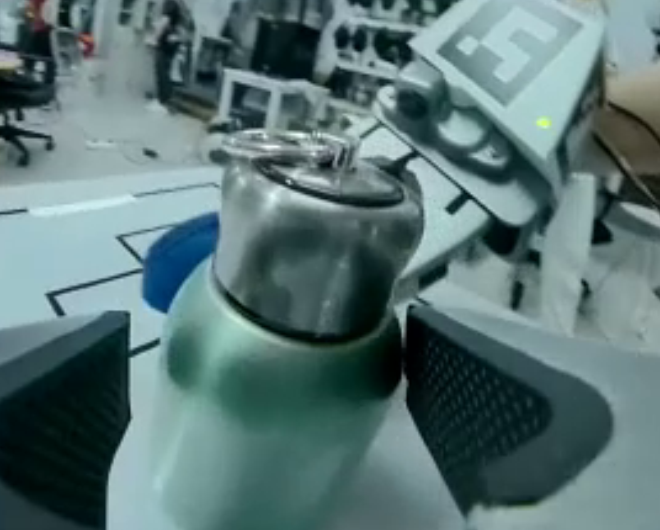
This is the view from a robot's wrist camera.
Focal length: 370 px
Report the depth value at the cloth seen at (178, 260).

15.9 cm

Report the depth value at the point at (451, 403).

8.9 cm

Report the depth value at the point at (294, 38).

250.0 cm

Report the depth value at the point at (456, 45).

15.5 cm

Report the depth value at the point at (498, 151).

15.8 cm

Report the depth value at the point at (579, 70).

12.3 cm

